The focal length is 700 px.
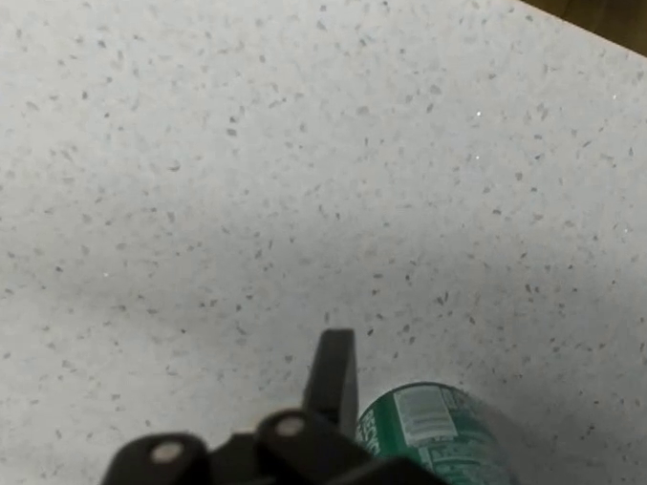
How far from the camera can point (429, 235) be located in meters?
0.252

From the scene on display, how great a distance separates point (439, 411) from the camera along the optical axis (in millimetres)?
234

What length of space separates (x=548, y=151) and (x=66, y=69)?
0.536 feet

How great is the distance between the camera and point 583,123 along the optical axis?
245 mm

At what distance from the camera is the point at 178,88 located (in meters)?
0.240

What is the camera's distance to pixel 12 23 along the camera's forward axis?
0.236 meters

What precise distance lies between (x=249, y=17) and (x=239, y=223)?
68mm

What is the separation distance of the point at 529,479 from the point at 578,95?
15.4cm

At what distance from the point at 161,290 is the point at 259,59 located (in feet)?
0.285

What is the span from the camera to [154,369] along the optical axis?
26.2 centimetres

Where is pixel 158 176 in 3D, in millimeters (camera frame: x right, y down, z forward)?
(-55, -22, 247)

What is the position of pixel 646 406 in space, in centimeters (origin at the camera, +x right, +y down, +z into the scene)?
(13.2, 6.7, 27.0)

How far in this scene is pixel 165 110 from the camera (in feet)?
0.793

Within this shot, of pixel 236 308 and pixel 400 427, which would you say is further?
pixel 236 308

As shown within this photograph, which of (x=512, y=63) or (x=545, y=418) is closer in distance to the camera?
(x=512, y=63)

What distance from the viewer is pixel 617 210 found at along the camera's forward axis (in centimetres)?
25.4

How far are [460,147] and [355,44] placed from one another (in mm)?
50

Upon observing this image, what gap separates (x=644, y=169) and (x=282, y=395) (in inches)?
6.30

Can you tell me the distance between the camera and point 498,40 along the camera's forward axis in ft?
0.778

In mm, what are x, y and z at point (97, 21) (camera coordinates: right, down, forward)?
(-70, -69, 236)

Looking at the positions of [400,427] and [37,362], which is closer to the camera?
[400,427]
